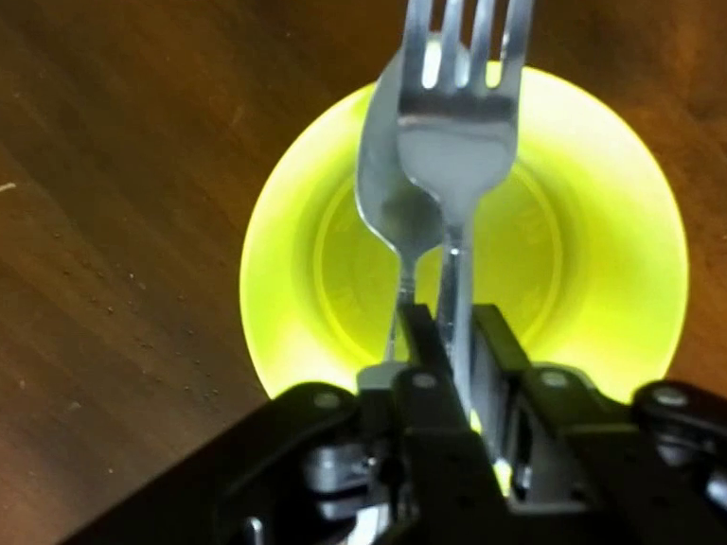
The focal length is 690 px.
depth reading for the fork near (459, 147) (millimeters) ... 163
camera range to the yellow bowl near (614, 184) (millimeters) ... 200
depth of the point at (325, 262) (millimeters) ... 233
the point at (724, 323) z distance from camera (millimeters) ... 245
